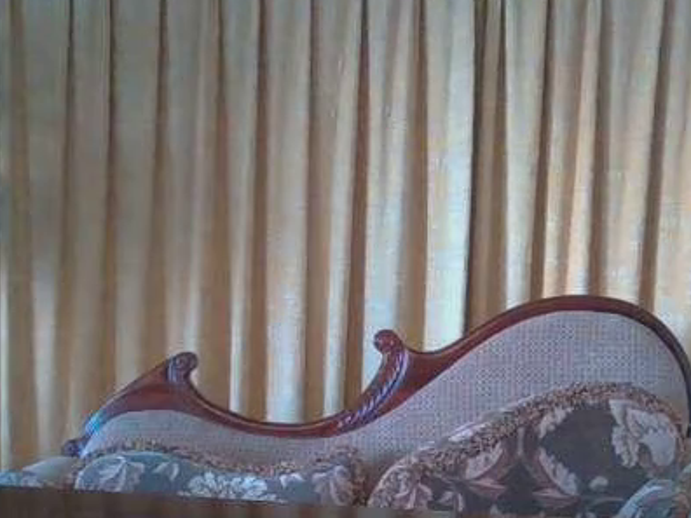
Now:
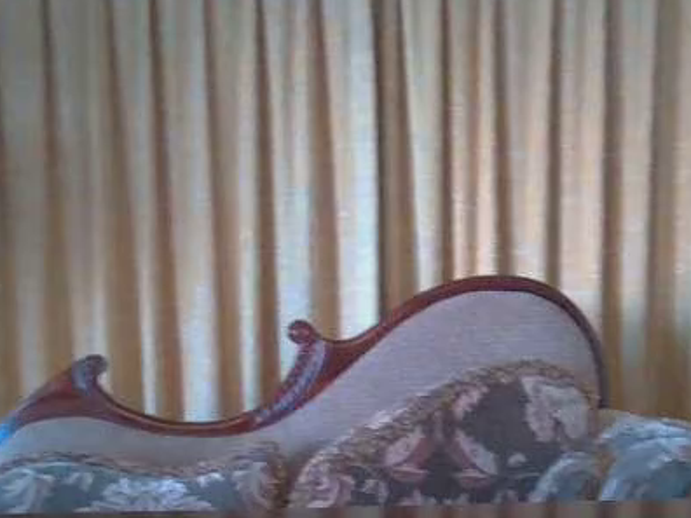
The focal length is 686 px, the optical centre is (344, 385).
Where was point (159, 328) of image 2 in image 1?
[248, 330]
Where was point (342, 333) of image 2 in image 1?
[427, 346]
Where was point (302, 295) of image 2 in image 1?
[389, 306]
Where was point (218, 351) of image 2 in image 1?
[303, 356]
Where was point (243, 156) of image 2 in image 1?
[339, 167]
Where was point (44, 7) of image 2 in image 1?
[162, 22]
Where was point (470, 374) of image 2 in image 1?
[555, 393]
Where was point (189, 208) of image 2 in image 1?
[284, 216]
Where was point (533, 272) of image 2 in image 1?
[625, 295]
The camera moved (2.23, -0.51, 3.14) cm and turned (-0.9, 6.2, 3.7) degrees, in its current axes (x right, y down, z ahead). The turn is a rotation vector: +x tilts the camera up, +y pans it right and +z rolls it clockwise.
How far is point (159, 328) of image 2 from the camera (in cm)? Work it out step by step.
In image 1: (248, 330)
Lens distortion: small
With the camera's turn undone = (248, 330) rotated by (0.9, -6.2, -3.7) degrees = (167, 327)
Disparity in x = 167 - 159 = 8 px, too small to triangulate
Depth by eye ~ 233.2 cm
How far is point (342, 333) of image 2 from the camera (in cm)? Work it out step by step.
In image 1: (427, 346)
Lens distortion: small
With the camera's turn undone = (427, 346) rotated by (0.9, -6.2, -3.7) degrees = (349, 333)
Disparity in x = 349 - 342 = 7 px, too small to triangulate
Depth by eye ~ 231.6 cm
